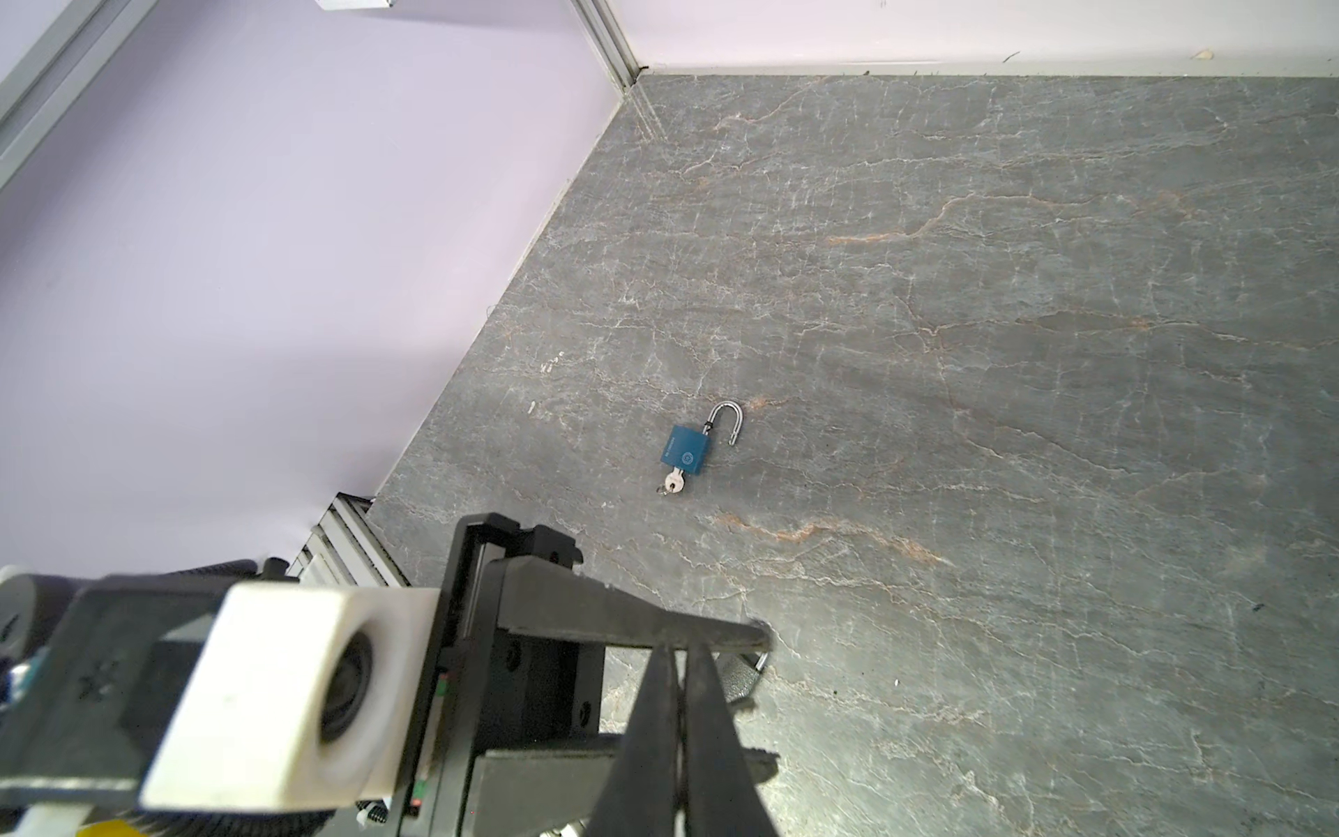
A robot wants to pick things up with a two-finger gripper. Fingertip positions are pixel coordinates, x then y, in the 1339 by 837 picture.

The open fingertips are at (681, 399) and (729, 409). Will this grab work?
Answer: No

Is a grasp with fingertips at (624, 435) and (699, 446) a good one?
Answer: No

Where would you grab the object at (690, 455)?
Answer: [[659, 449], [716, 459]]

